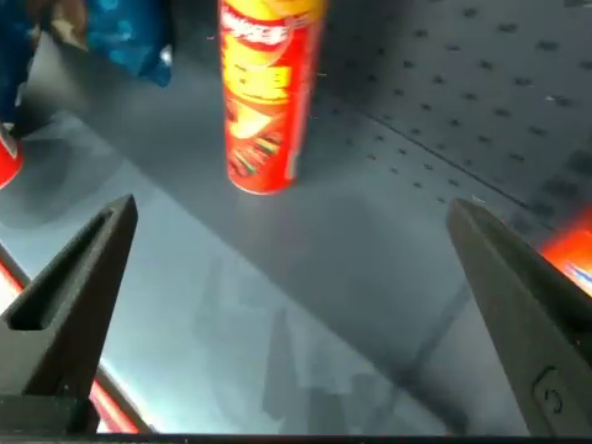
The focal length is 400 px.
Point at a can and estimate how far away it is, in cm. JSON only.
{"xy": [271, 28], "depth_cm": 26.0}
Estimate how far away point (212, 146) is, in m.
0.426
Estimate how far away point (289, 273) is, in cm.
35.0
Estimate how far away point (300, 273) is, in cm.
35.1
